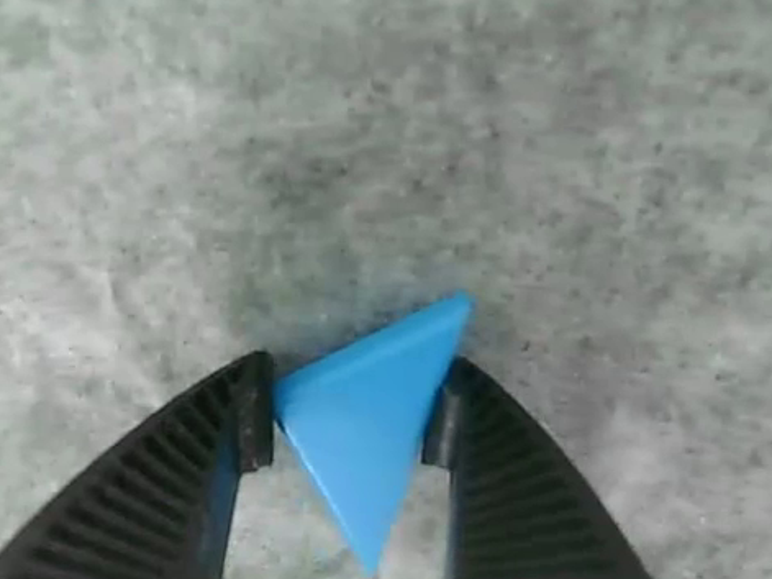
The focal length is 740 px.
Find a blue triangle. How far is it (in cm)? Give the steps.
Position in the image: (376, 392)
Edges: (277, 383), (423, 436)
Span in pixels = √((423 - 277)² + (436 - 383)²) = 155 px
Physical span ≈ 2.5 cm
Distance from the camera = focal length × physical span / span in pixels = 740 × 2.5 / 155 = 11.9 cm
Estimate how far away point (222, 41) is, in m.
0.10
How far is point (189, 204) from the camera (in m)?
0.11
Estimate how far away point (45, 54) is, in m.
0.10
